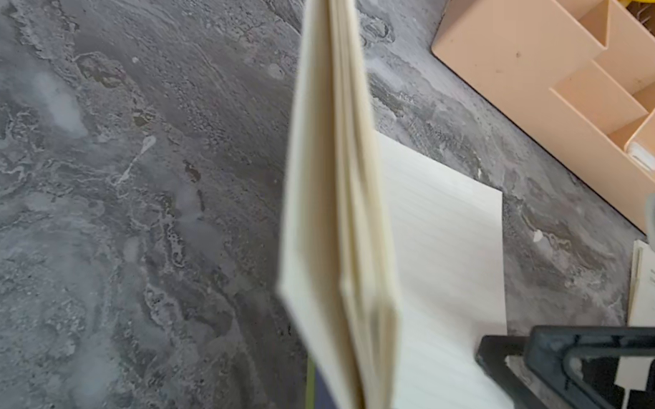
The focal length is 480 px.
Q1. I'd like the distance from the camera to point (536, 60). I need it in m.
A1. 0.316 m.

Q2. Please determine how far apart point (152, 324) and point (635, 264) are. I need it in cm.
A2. 36.3 cm.

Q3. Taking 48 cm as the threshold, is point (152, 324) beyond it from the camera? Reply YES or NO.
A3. NO.

